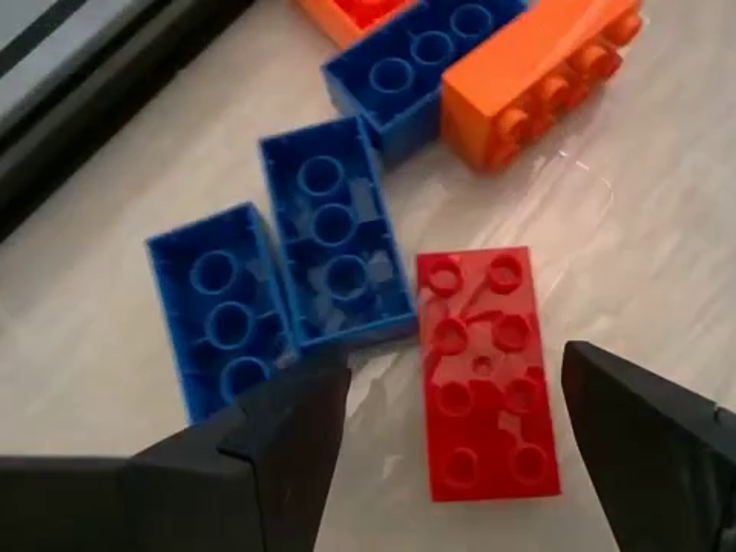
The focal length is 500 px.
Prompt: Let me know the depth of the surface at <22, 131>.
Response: 17.3cm

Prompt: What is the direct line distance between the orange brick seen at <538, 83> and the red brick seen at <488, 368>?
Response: 8.1cm

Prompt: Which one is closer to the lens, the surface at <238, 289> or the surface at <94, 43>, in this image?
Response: the surface at <238, 289>

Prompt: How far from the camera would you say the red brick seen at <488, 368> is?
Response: 12.5cm

